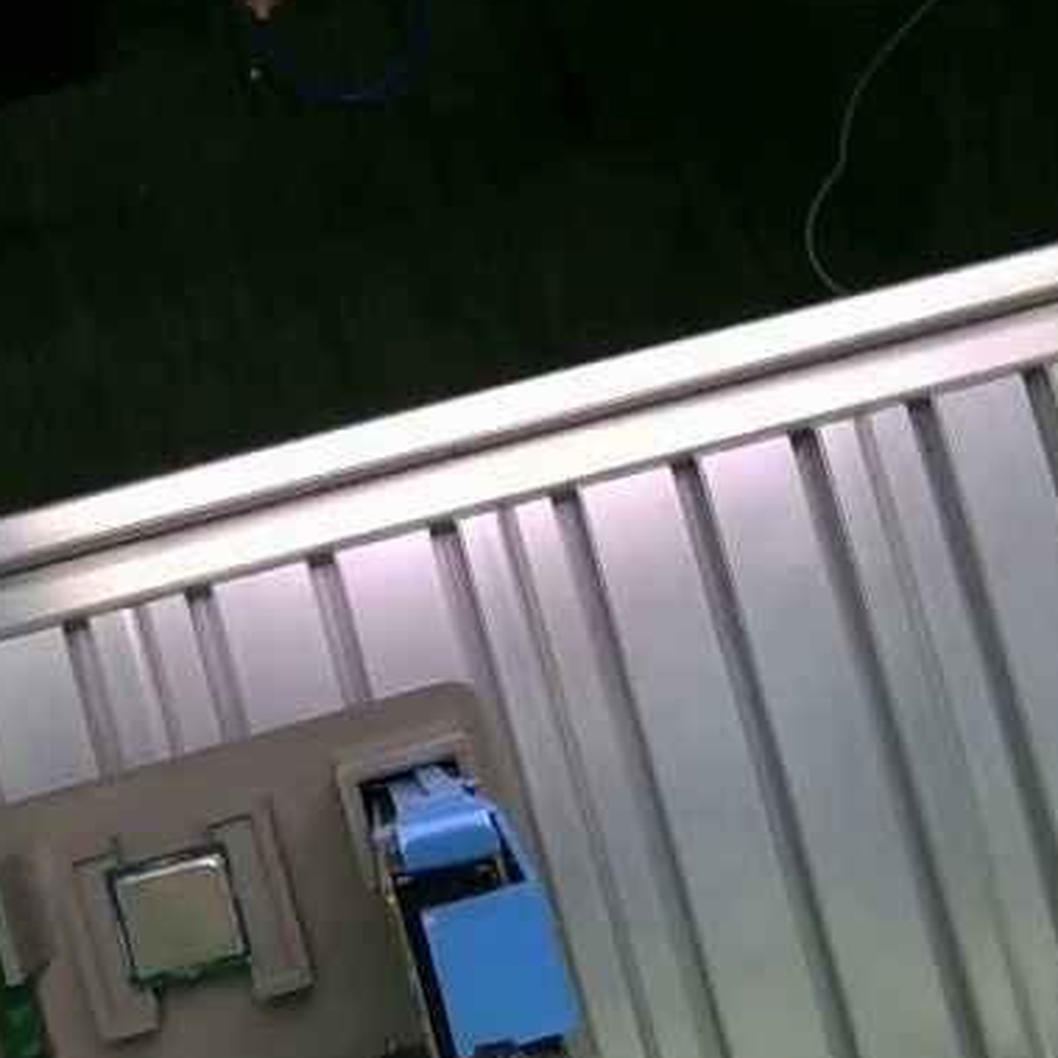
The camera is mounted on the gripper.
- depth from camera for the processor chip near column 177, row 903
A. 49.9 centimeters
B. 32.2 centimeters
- B
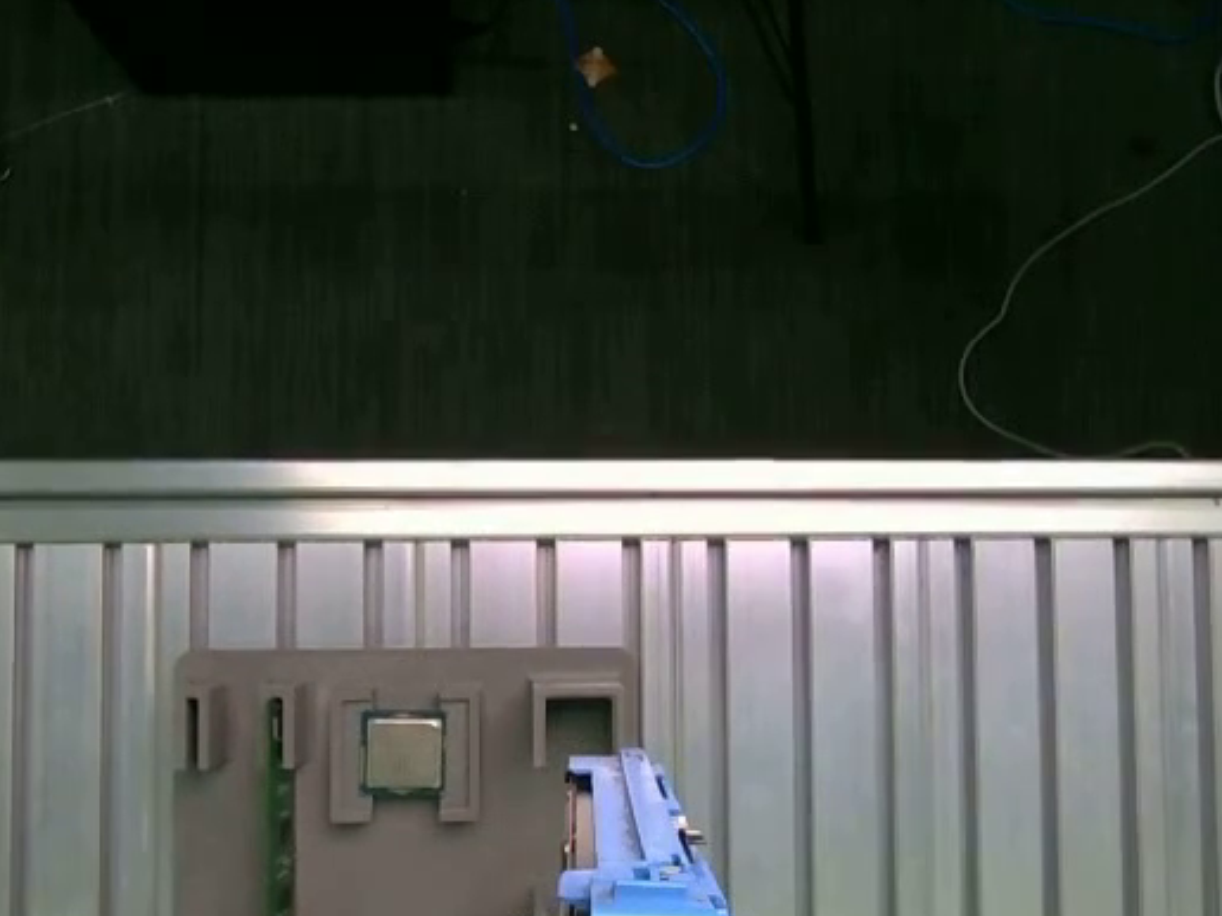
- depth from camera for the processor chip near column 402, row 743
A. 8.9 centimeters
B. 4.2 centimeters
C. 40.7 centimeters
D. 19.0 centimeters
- C
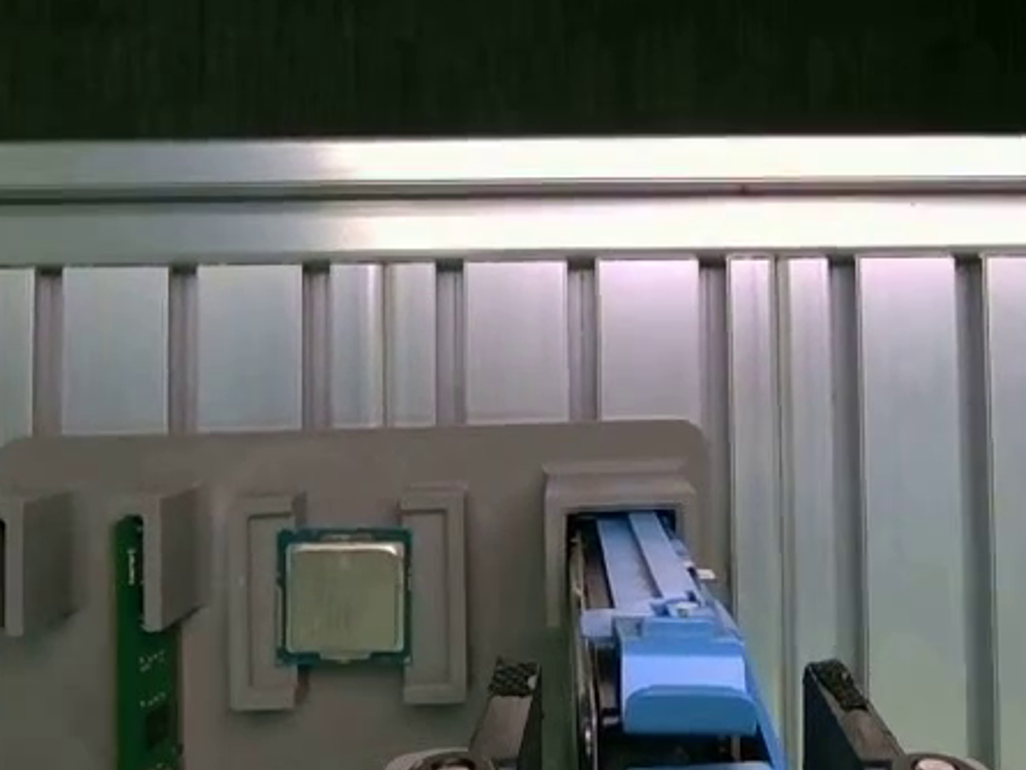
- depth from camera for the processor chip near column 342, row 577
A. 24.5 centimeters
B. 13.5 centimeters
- A
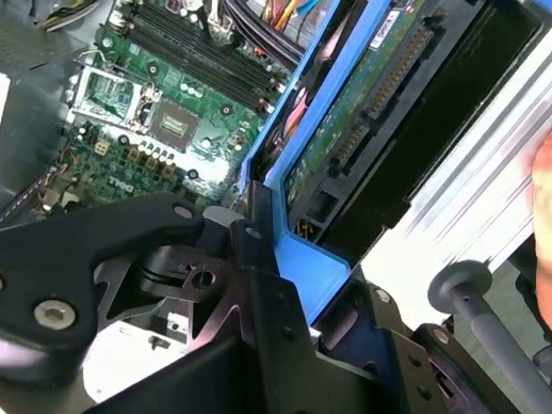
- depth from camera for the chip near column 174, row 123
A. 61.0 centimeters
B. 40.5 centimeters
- B
